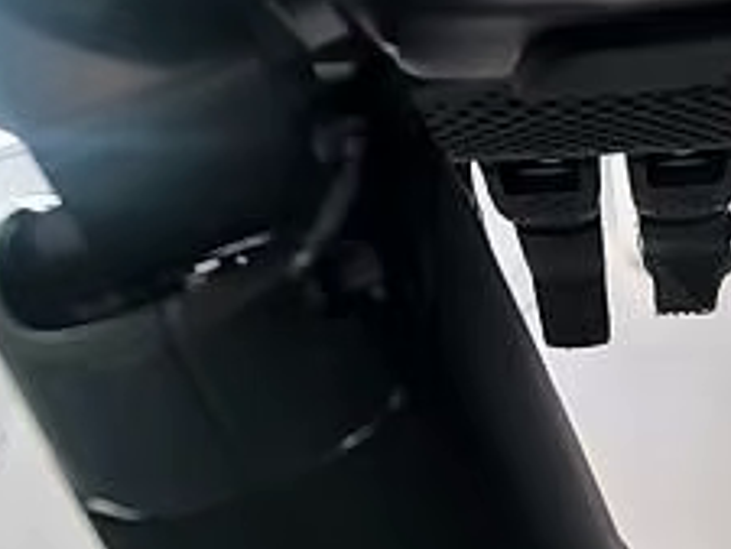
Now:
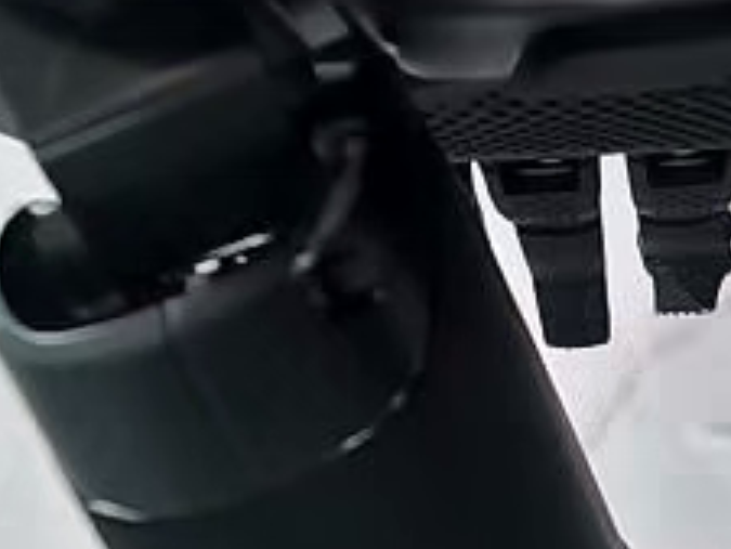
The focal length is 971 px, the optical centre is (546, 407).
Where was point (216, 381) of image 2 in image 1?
on the gripper
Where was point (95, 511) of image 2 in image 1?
on the gripper
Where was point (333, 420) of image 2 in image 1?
on the gripper
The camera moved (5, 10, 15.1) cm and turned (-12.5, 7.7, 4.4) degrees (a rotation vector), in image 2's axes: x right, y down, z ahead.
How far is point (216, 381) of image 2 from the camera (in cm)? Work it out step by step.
Same point in image 1: it moves with the camera, so can't triangulate
Depth ≈ 5.3 cm
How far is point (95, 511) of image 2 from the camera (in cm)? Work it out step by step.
Same point in image 1: it moves with the camera, so can't triangulate
Depth ≈ 5.8 cm
